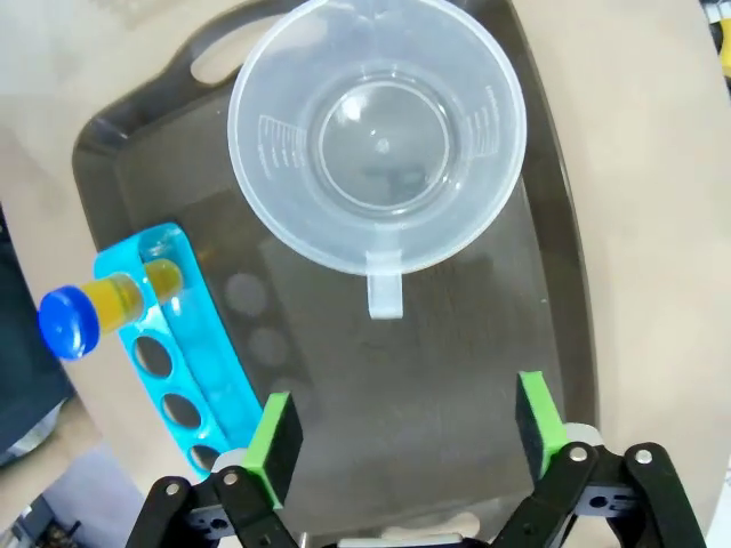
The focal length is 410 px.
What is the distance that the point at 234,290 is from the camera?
0.857 ft

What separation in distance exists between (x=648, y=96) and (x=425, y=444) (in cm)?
29.3

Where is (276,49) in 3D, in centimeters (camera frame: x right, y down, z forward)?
(-3.0, -7.7, 12.1)

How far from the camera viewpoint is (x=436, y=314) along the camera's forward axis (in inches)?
10.16

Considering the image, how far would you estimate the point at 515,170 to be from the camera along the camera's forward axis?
12.3 cm

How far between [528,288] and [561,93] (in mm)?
126

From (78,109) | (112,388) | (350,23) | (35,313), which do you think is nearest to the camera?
(350,23)

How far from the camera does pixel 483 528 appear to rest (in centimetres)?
29.1

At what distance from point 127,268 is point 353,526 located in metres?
0.277

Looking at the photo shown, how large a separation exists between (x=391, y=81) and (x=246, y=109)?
11.7 cm

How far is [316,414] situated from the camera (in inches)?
11.22

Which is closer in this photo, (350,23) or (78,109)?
(350,23)

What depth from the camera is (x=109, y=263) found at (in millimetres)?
204

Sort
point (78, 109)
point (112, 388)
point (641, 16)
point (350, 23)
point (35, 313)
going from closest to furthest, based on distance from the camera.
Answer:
point (350, 23), point (641, 16), point (78, 109), point (112, 388), point (35, 313)

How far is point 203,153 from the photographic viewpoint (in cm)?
23.8

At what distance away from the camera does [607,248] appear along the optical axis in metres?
0.244

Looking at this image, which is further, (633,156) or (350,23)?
(633,156)

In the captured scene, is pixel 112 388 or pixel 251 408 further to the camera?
pixel 112 388

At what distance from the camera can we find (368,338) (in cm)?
26.5

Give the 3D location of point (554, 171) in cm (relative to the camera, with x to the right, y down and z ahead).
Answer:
(10.2, -5.9, 20.6)

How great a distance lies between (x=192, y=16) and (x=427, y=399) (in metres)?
0.305

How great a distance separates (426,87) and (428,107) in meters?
0.014

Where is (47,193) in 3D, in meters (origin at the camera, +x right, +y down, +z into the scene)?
(-0.255, -0.070, 0.255)
